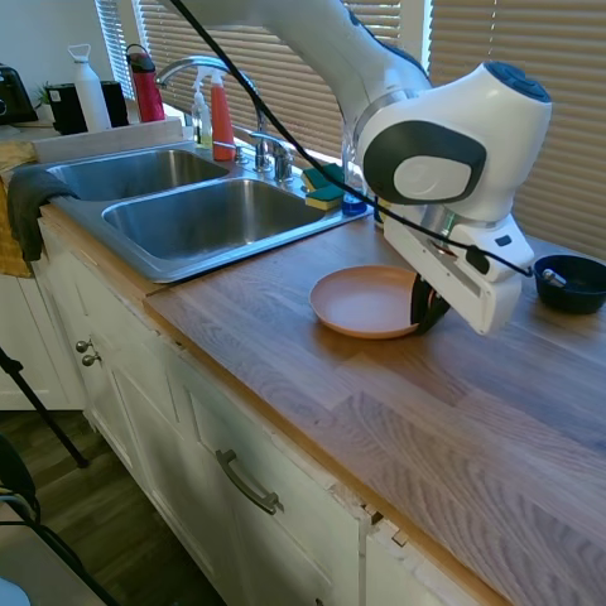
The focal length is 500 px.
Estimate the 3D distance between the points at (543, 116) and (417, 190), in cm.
12.4
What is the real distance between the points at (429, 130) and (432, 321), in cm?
27.8
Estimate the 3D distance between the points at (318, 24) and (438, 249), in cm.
24.9
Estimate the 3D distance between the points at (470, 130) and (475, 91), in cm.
3.2
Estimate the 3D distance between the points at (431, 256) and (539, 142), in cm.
18.2
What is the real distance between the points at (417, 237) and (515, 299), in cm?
14.0
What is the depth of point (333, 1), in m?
0.430
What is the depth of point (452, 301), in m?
0.575
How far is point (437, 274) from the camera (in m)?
0.583
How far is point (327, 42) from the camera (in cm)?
45.1
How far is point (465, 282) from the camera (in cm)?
55.3
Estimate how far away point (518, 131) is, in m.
0.431
